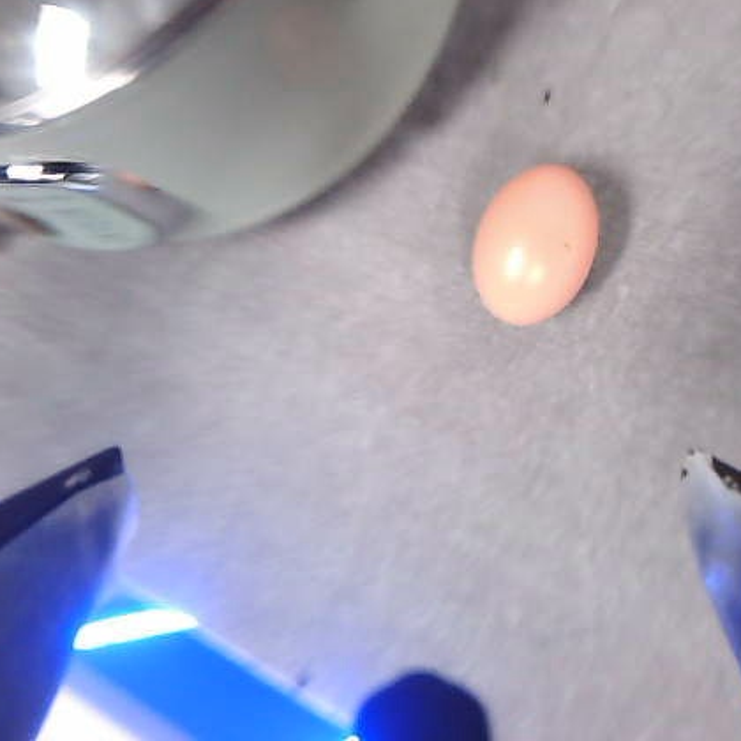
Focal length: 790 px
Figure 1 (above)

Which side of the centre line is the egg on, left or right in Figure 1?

right

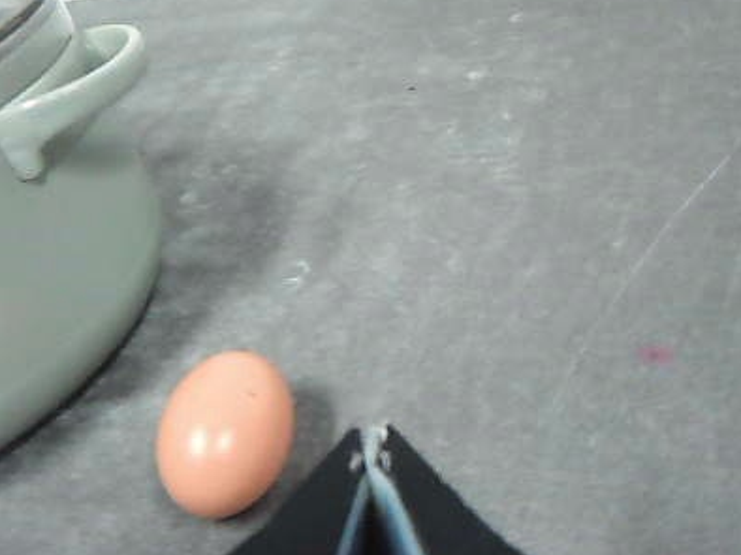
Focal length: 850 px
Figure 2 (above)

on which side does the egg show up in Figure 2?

left

